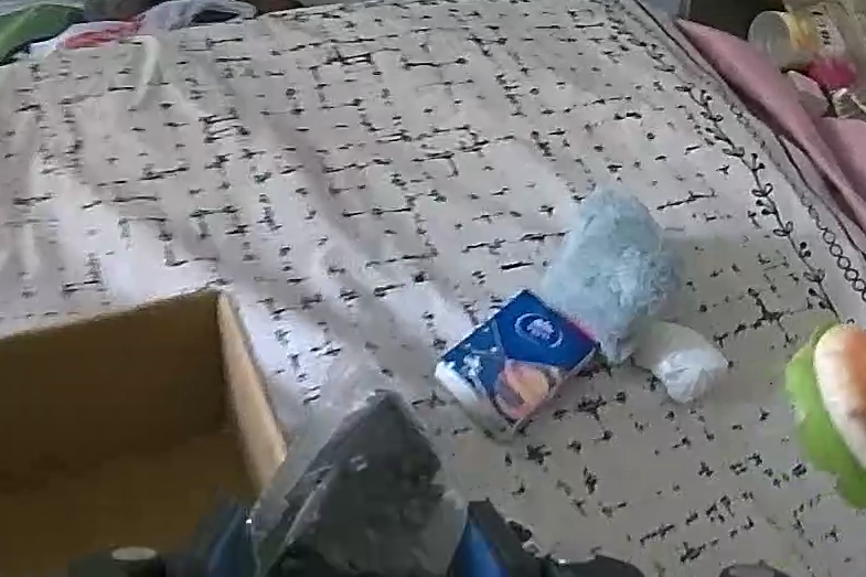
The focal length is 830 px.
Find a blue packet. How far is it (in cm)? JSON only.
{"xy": [528, 348], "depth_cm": 42.9}
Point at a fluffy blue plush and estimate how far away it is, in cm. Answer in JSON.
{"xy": [615, 273], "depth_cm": 41.1}
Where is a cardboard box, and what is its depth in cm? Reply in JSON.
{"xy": [32, 452], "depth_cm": 34.7}
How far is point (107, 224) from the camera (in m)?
0.472
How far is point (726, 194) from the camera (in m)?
0.543
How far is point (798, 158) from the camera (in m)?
0.585
